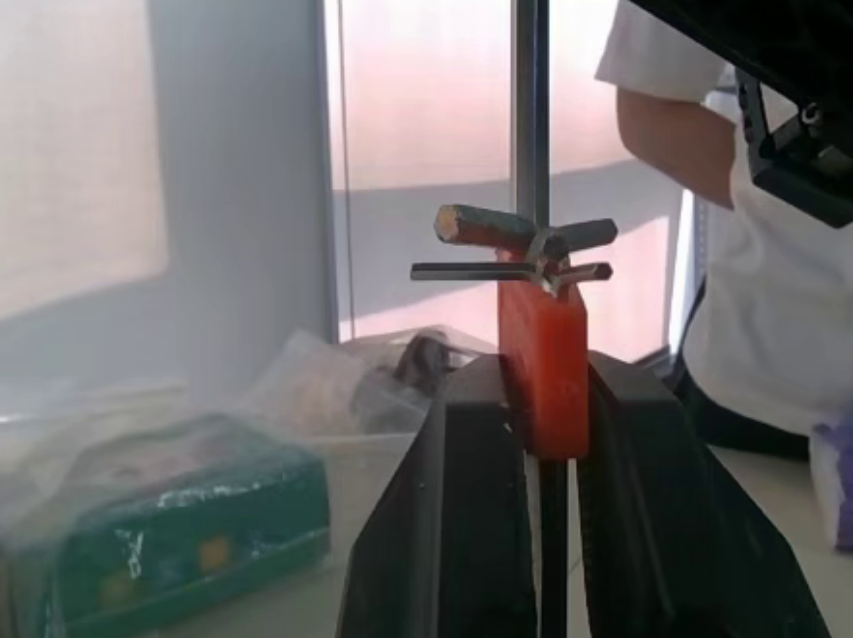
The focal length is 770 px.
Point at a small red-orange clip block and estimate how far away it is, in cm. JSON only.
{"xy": [542, 327], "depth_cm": 8.2}
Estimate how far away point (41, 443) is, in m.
0.44
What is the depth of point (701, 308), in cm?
73.6
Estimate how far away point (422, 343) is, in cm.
68.0
